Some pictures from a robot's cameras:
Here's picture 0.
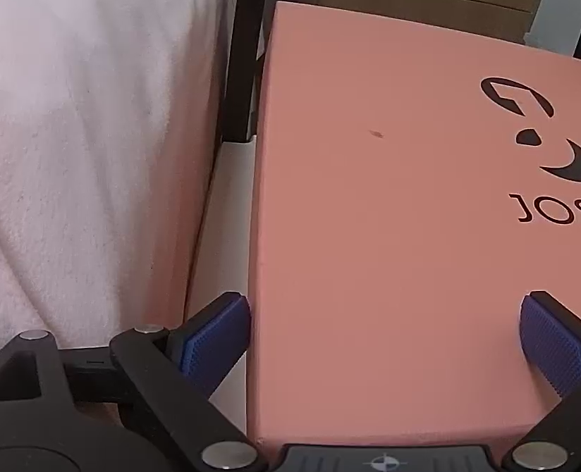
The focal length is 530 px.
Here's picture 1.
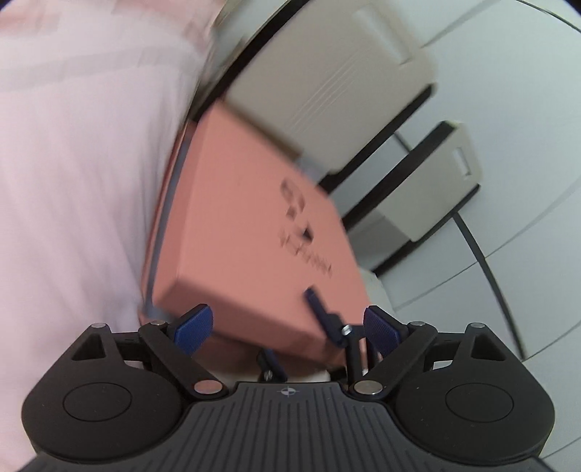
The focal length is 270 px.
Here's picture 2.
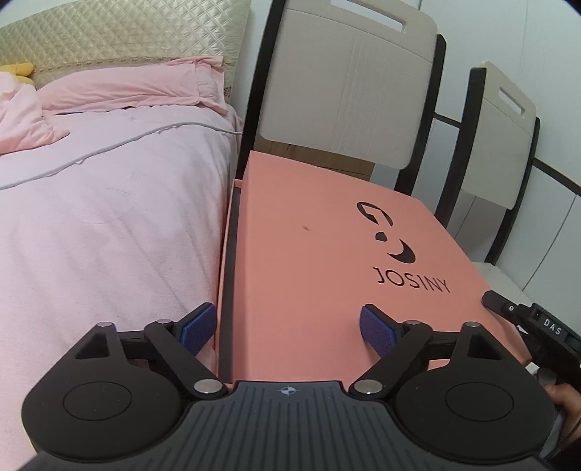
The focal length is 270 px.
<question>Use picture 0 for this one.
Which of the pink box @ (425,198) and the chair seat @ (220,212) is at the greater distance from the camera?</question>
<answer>The chair seat is further.</answer>
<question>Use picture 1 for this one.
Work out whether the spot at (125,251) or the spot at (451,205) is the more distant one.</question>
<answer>I think the spot at (451,205).</answer>
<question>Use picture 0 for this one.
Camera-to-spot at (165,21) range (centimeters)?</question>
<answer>I'd estimate 24 cm.</answer>
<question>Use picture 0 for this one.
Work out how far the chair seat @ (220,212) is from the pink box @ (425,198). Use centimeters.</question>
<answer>My estimate is 18 cm.</answer>
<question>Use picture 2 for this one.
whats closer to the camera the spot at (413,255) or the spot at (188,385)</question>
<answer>the spot at (188,385)</answer>
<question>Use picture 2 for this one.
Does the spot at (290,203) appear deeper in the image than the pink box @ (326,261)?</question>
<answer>yes</answer>
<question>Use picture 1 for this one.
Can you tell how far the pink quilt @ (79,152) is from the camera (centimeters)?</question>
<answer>Around 15 cm.</answer>
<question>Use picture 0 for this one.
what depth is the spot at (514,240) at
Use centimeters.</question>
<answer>Close to 17 cm.</answer>
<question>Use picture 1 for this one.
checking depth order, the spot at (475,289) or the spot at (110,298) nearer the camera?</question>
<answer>The spot at (110,298) is the nearer one.</answer>
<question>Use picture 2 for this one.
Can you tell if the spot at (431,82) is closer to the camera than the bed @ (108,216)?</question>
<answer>no</answer>
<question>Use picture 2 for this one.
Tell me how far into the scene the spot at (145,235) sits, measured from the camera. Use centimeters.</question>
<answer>About 16 cm from the camera.</answer>
